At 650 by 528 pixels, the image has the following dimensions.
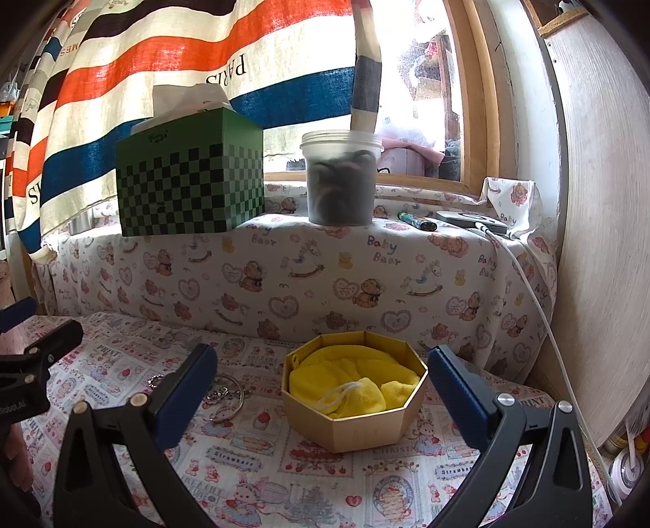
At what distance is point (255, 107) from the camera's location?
0.924 ft

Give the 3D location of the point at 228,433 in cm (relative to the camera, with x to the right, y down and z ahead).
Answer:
(-7.8, 13.1, 16.3)

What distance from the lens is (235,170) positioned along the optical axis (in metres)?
0.240

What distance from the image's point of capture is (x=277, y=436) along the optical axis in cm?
16.7

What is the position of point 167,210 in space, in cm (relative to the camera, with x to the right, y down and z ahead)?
(-17.5, -7.1, 23.3)

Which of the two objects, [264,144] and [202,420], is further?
[264,144]

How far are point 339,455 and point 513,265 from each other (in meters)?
0.269

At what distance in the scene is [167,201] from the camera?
229 mm

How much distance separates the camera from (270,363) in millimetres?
258

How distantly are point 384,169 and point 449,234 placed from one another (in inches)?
8.78

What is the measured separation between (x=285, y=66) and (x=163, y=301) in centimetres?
35.5

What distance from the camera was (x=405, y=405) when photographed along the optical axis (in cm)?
14.5

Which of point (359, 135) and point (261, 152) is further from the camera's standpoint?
point (261, 152)

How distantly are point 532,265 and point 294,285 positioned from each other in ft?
0.965

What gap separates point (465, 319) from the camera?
263 millimetres

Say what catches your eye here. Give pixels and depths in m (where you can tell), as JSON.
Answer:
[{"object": "octagonal tan cardboard box", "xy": [358, 423], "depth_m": 0.142}, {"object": "soft yellow drawstring pouch", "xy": [358, 396], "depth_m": 0.155}, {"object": "bangle", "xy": [231, 392]}]

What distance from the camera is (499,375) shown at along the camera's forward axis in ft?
0.941

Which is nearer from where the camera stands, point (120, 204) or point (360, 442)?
point (360, 442)
